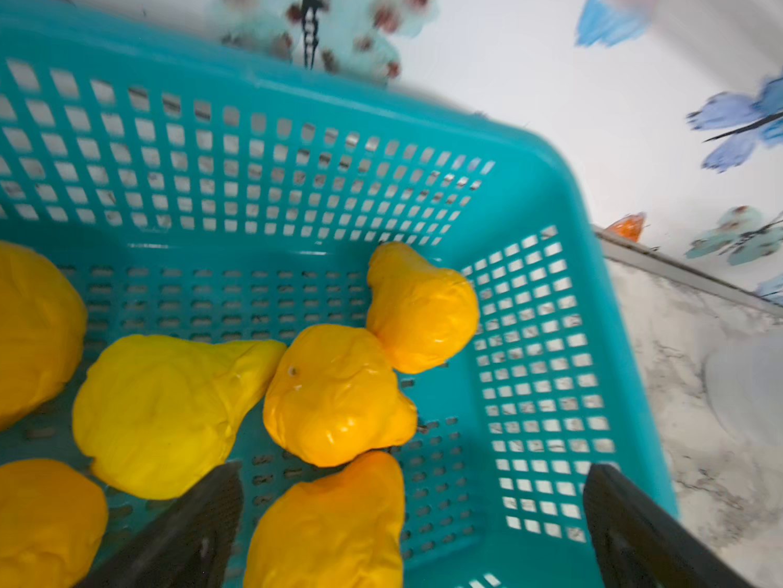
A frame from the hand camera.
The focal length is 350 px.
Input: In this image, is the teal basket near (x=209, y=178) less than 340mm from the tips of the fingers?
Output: yes
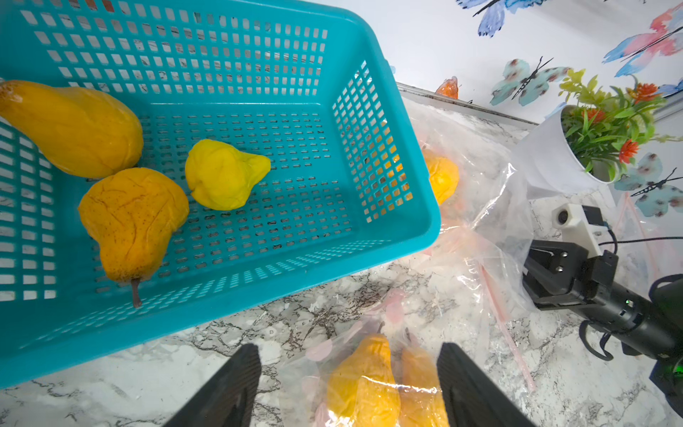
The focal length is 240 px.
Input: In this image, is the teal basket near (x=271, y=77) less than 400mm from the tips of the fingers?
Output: yes
